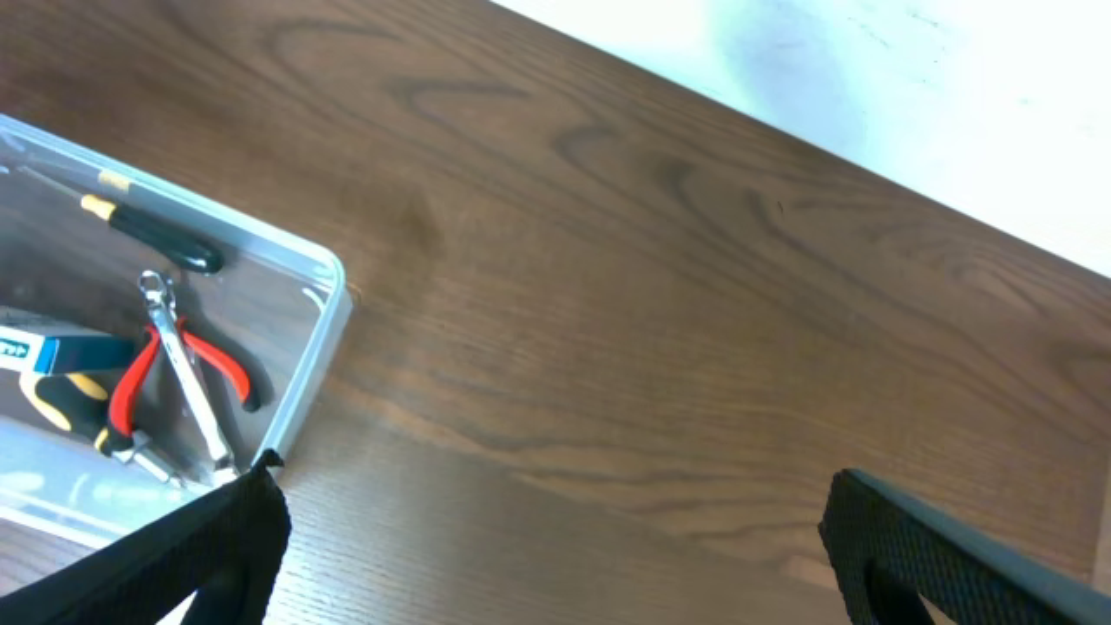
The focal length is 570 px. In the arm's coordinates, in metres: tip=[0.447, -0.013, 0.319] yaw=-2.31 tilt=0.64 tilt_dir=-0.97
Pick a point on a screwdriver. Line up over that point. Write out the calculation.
Screwdriver: at (183, 249)
Going straight down, the gripper lands at: (477, 443)
Gap right in the image ≈ -0.212 m
Gap up in the image ≈ 0.133 m
Image right, in the arm's axes = (cos(yaw), sin(yaw)) = (cos(-2.31), sin(-2.31)) = (-0.674, -0.739)
Image up, in the arm's axes = (-sin(yaw), cos(yaw)) = (0.739, -0.674)
Move = gap right × image right + gap up × image up = -0.212 × (-0.674, -0.739) + 0.133 × (0.739, -0.674) = (0.241, 0.067) m
Target = tip + move = (0.447, -0.013) + (0.241, 0.067) = (0.688, 0.054) m
Length of the move = √(0.241² + 0.067²) = 0.250 m
Already lined up (within 0.02 m)? 0.250 ≥ 0.02, so no
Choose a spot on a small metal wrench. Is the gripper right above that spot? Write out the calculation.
Small metal wrench: at (157, 285)
Going straight down, the gripper lands at: (477, 443)
Gap right in the image ≈ -0.231 m
Gap up in the image ≈ 0.108 m
Image right, in the arm's axes = (cos(yaw), sin(yaw)) = (cos(-2.31), sin(-2.31)) = (-0.674, -0.739)
Image up, in the arm's axes = (-sin(yaw), cos(yaw)) = (0.739, -0.674)
Move = gap right × image right + gap up × image up = -0.231 × (-0.674, -0.739) + 0.108 × (0.739, -0.674) = (0.236, 0.098) m
Target = tip + move = (0.447, -0.013) + (0.236, 0.098) = (0.683, 0.085) m
Length of the move = √(0.236² + 0.098²) = 0.256 m
Lined up (within 0.02 m)? 0.256 ≥ 0.02, so no
